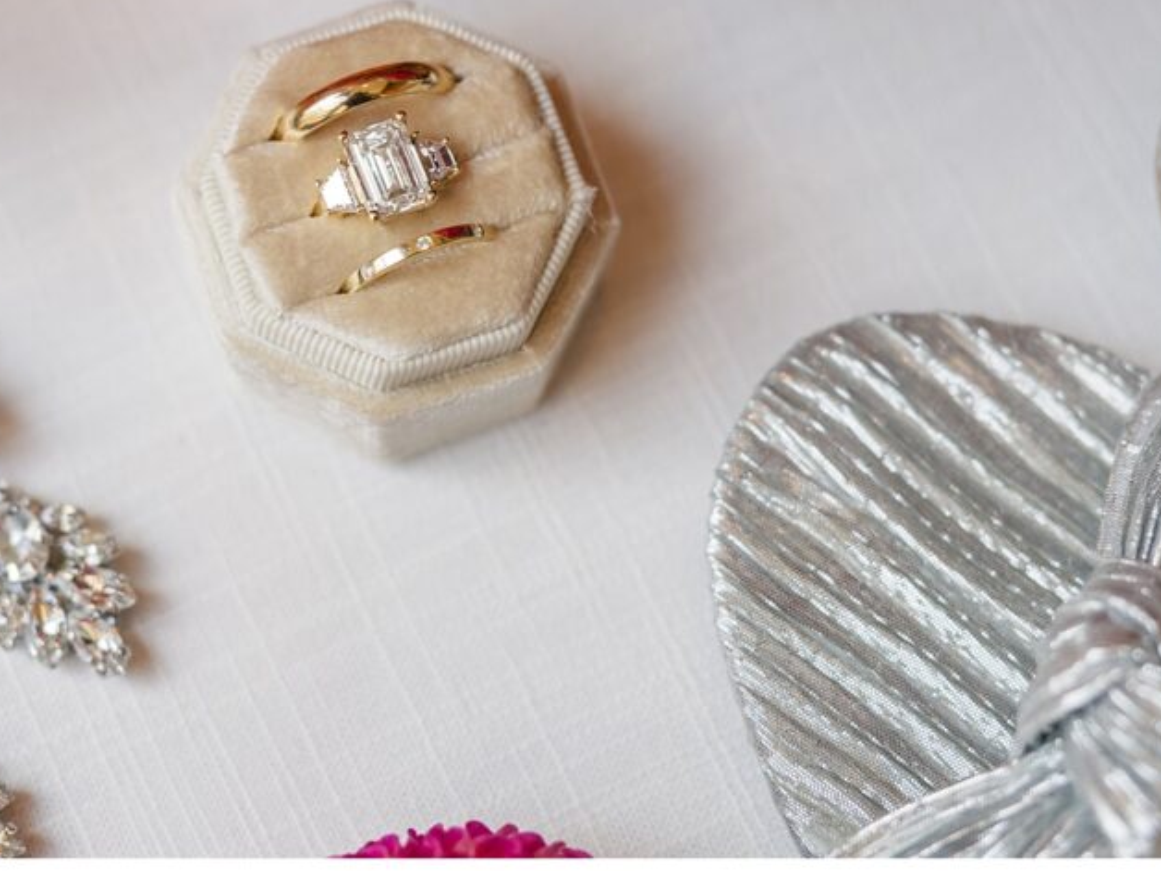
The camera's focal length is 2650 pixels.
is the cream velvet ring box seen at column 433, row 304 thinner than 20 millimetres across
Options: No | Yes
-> No
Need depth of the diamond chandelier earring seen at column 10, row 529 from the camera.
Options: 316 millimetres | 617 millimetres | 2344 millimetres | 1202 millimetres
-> 316 millimetres
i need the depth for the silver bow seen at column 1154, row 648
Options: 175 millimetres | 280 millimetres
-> 280 millimetres
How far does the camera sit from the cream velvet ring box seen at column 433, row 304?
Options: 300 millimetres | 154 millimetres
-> 300 millimetres
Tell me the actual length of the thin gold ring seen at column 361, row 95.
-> 21 millimetres
